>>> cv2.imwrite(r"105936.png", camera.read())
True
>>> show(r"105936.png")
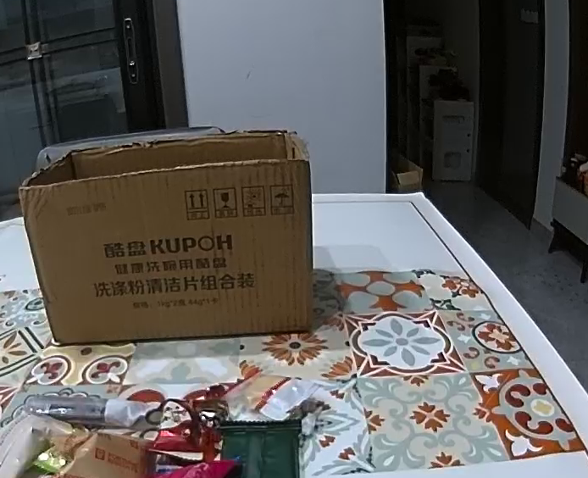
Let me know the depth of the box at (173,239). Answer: 40 cm
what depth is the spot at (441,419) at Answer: 34 cm
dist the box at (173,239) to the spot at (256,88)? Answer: 120 cm
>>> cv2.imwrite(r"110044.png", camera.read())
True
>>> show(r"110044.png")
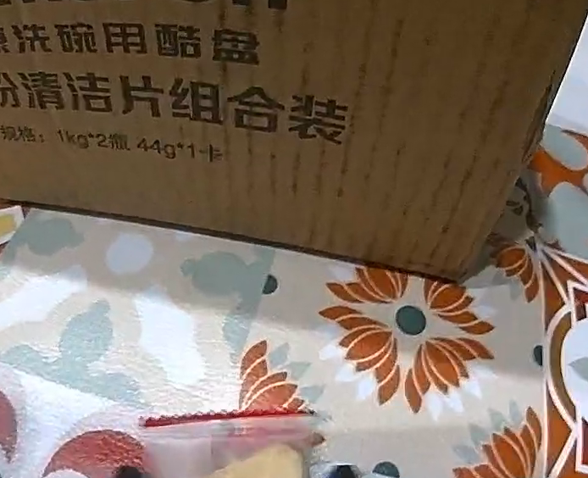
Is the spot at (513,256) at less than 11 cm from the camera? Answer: no
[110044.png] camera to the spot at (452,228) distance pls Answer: 14 cm
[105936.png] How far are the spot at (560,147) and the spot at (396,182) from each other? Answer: 132 cm
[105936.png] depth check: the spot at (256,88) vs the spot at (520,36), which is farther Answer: the spot at (520,36)
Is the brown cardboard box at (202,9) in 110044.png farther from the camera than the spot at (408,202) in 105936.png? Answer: no
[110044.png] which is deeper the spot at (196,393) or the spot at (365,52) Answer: the spot at (196,393)
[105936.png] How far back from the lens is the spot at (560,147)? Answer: 242 cm
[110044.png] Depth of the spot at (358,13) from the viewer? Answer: 10 cm
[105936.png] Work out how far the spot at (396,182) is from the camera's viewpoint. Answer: 166 cm
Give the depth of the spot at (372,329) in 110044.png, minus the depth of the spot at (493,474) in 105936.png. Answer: -13 cm
